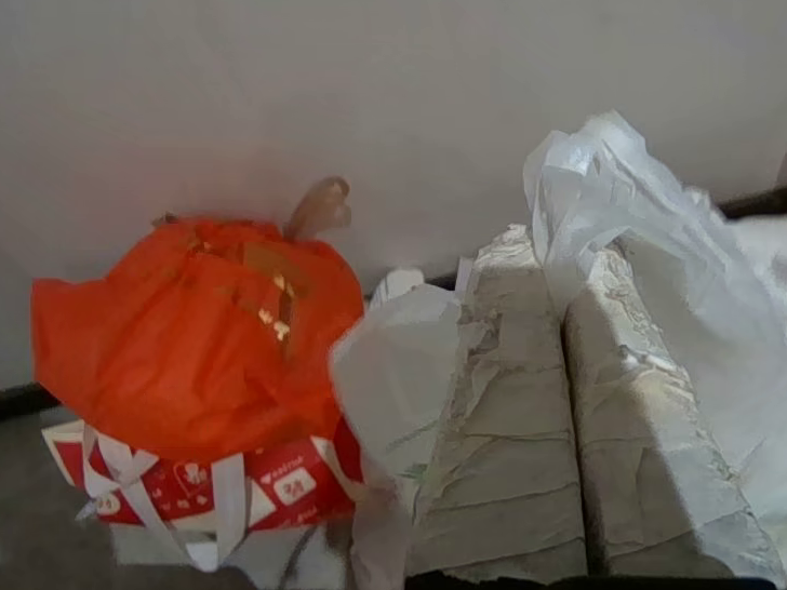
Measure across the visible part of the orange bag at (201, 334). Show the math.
Physical span ≈ 19.7 cm
Endpoints: (179, 219), (225, 455)
Span in pixels = √((225 - 179)² + (455 - 219)²) = 240 px
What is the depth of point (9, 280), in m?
0.62
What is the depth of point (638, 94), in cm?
65.9
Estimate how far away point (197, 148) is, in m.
0.56
